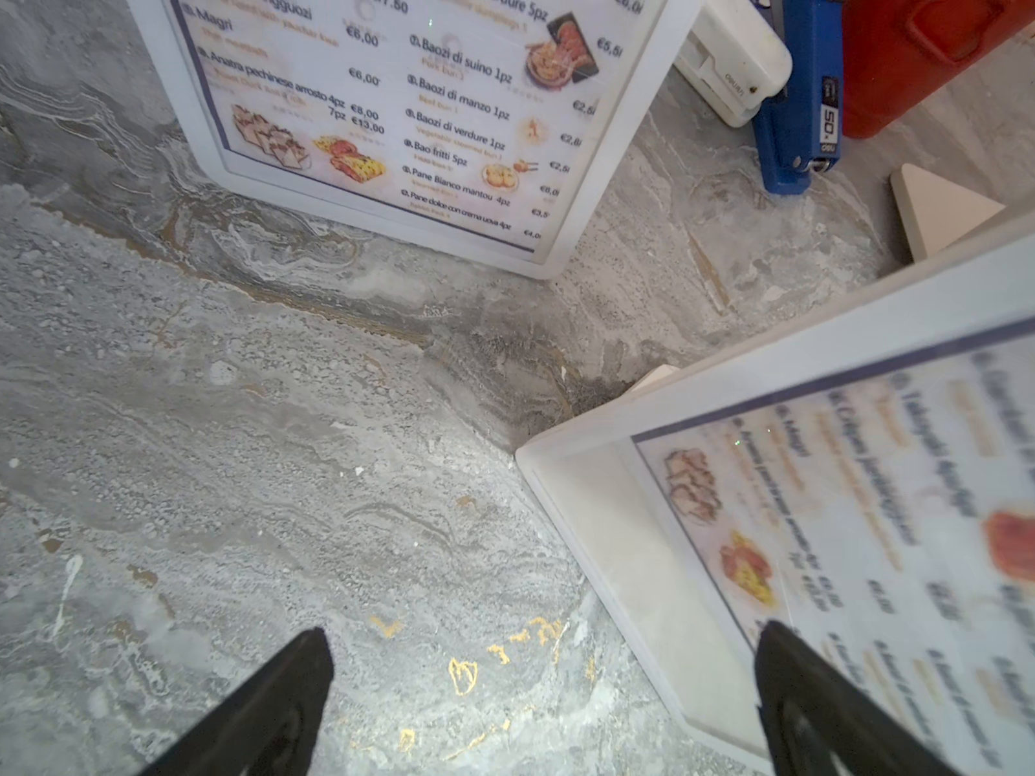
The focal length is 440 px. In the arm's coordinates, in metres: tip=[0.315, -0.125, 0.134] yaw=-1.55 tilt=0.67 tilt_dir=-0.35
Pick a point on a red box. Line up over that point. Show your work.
Red box: at (926, 60)
Where the gripper would land: (470, 548)
Gap right in the image ~ 0.248 m
Gap up in the image ~ 0.254 m
Image right, in the arm's axes = (cos(yaw), sin(yaw)) = (cos(-1.55), sin(-1.55)) = (0.021, -1.000)
Image up, in the arm's axes = (-sin(yaw), cos(yaw)) = (1.000, 0.021)
Move = gap right * image right + gap up * image up = 0.248 * (0.021, -1.000) + 0.254 * (1.000, 0.021) = (0.259, -0.243) m
Goal = tip + move = (0.315, -0.125) + (0.259, -0.243) = (0.574, -0.368) m
Length of the move = sqrt(0.259**2 + (-0.243)**2) = 0.355 m
Lined up already (within 0.02 m)? 0.355 >= 0.02, so no
